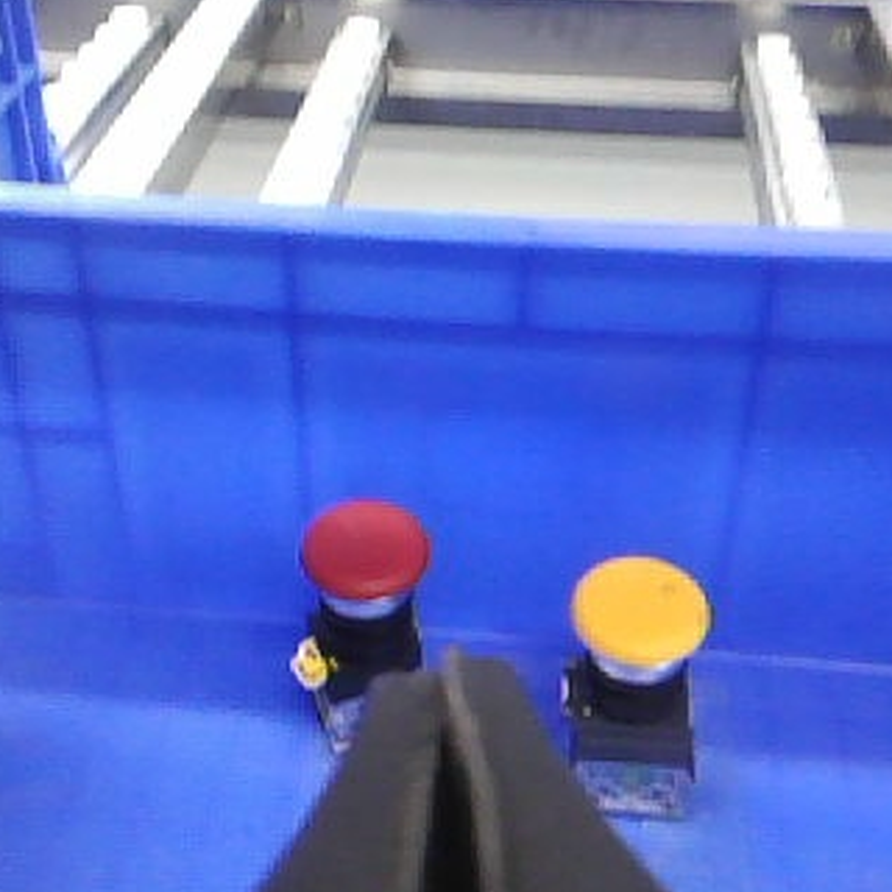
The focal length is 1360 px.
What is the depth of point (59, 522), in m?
0.462
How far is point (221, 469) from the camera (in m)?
0.442
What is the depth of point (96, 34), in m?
1.057
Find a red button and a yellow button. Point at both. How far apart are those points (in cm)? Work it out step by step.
Red button: at (366, 550), depth ≈ 39.8 cm
Yellow button: at (639, 609), depth ≈ 37.8 cm
Difference across the image ≈ 7.8 cm
Depth difference = 39.8 − 37.8 = 2.0 cm
Total distance = √(difference across the image² + depth difference²) = √(7.8² + 2.0²) = 8.1 cm
